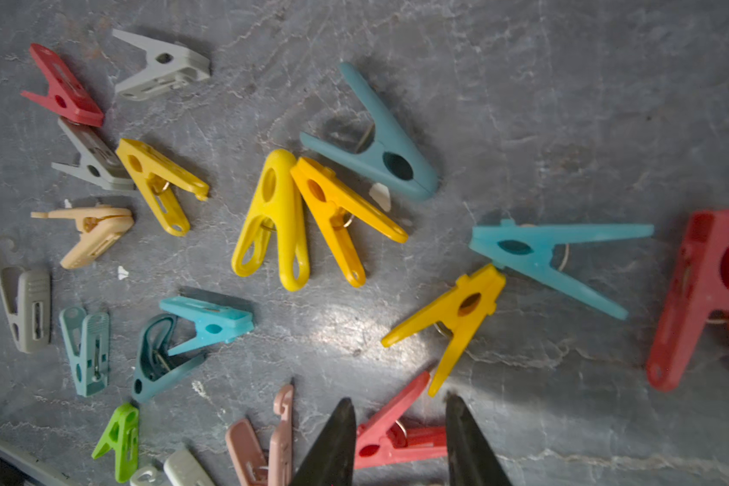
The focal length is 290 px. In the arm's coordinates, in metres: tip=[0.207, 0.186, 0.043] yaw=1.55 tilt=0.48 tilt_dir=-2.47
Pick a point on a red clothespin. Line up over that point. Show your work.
Red clothespin: pixel (395, 441)
Going straight down, the gripper lands at: (420, 370)
Error right in the image ≈ -0.010 m
Error up in the image ≈ -0.029 m
Image right, in the arm's axes = (cos(yaw), sin(yaw)) = (cos(1.55), sin(1.55)) = (0.021, 1.000)
Image up, in the arm's axes = (-sin(yaw), cos(yaw)) = (-1.000, 0.021)
Move = error right × image right + error up × image up = -0.010 × (0.021, 1.000) + (-0.029) × (-1.000, 0.021) = (0.029, -0.011) m
Goal = tip + move = (0.207, 0.186) + (0.029, -0.011) = (0.236, 0.175) m
Length of the move = √(0.029² + (-0.011)²) = 0.031 m
Lined up to begin with (within 0.02 m)? 0.031 ≥ 0.02, so no
